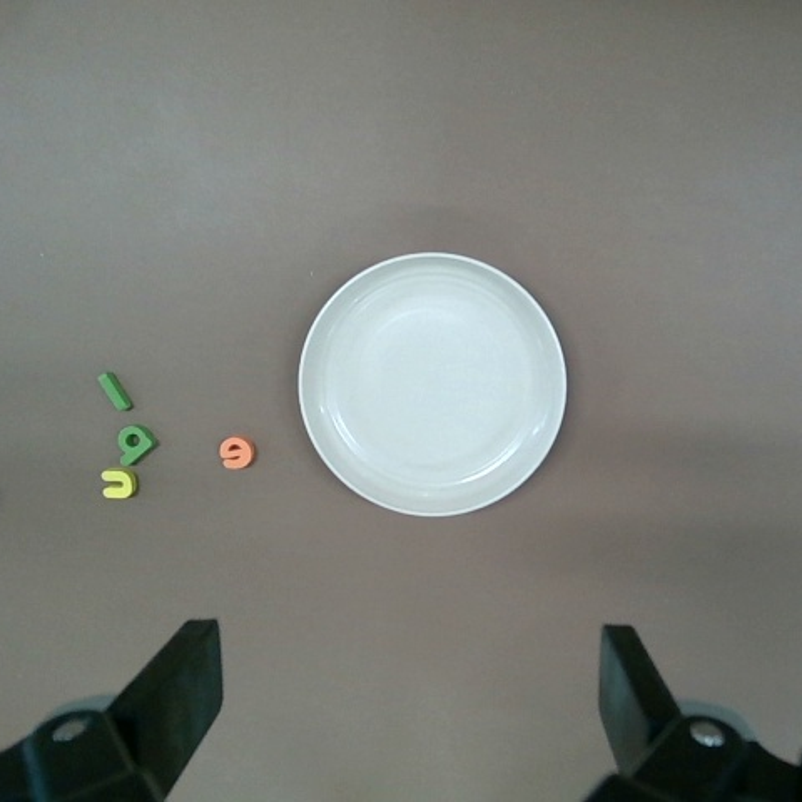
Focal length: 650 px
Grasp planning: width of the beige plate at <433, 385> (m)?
Close to 0.200 m.

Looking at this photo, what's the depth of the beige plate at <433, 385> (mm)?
500 mm, roughly.

